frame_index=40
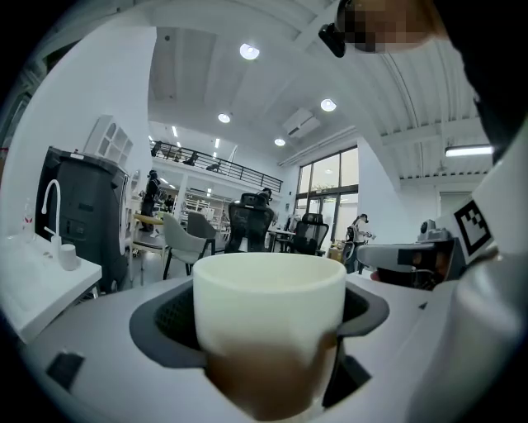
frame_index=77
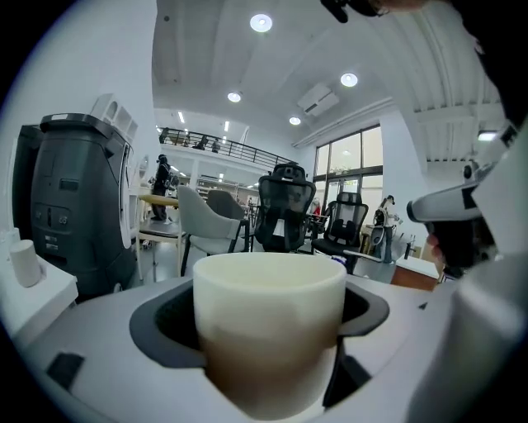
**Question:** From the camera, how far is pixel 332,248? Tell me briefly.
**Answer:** Maybe 1.20 metres.

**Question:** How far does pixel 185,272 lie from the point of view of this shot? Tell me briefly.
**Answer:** Approximately 1.02 metres.

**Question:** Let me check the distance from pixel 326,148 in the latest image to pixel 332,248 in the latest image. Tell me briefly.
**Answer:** Estimated: 5.73 metres.

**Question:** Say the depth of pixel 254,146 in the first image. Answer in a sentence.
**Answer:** It's 6.25 metres away.

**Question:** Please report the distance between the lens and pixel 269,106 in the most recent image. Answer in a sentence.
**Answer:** Its depth is about 4.61 metres.

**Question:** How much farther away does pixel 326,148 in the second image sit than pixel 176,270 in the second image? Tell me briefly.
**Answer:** About 4.24 metres further away.

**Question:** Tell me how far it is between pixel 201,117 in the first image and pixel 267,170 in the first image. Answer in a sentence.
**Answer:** I'd say 4.41 metres.

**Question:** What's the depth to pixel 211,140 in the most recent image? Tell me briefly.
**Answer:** 5.22 metres or so.

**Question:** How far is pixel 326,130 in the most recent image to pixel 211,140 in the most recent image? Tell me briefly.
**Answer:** ~5.23 metres

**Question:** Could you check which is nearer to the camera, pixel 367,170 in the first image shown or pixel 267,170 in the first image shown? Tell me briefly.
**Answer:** Looks like pixel 367,170 in the first image shown.

